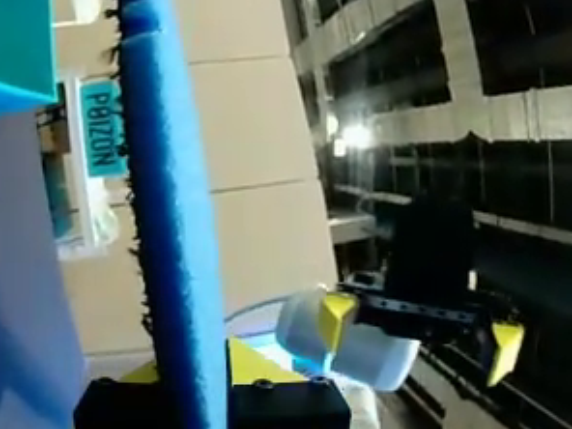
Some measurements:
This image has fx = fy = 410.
[request] Checking: how far is the surface at (x=85, y=53) from my camera right now?
(1) 1.29 m (2) 2.04 m
[reply] (2)
[request] Which is closer to the camera if you compare the surface at (x=439, y=377) and the surface at (x=543, y=350)?
(1) the surface at (x=439, y=377) (2) the surface at (x=543, y=350)
[reply] (2)
[request] How far are the surface at (x=439, y=377) and the surface at (x=424, y=424) from each other?
(1) 2.14 m (2) 1.21 m (3) 3.81 m (4) 6.76 m
[reply] (2)
[request] How far is the surface at (x=505, y=200) from where the picture was taken?
(1) 7.10 m (2) 4.59 m
[reply] (2)
[request] distance from camera to the surface at (x=424, y=424)?
(1) 3.07 m (2) 5.98 m
[reply] (2)
[request] From the surface at (x=85, y=53), how far is the surface at (x=543, y=350)?
(1) 5.56 m (2) 8.05 m (3) 3.84 m
[reply] (1)
